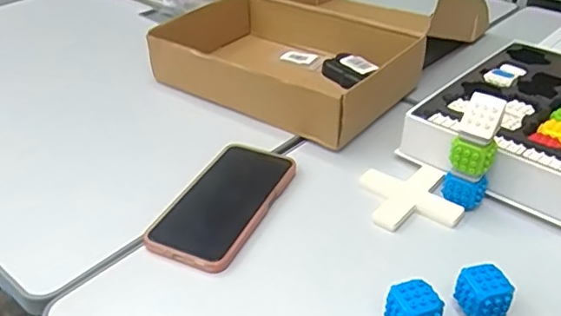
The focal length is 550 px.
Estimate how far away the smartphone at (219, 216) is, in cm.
53.7
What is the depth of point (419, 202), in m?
0.535
